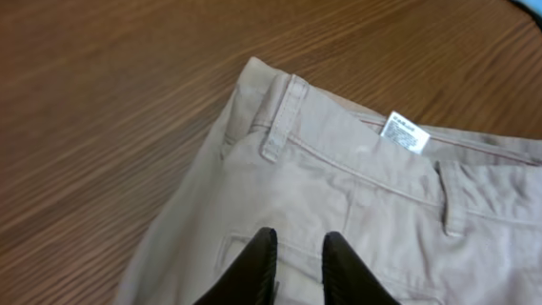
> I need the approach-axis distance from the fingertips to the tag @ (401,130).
14.4 centimeters
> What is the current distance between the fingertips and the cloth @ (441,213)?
14.9 centimeters
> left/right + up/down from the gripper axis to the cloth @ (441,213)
right 9.5 centimeters, down 6.8 centimeters
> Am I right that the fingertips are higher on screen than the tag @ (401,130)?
no
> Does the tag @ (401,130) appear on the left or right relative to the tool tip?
right
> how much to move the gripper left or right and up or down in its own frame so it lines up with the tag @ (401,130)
right 7.7 centimeters, down 3.0 centimeters
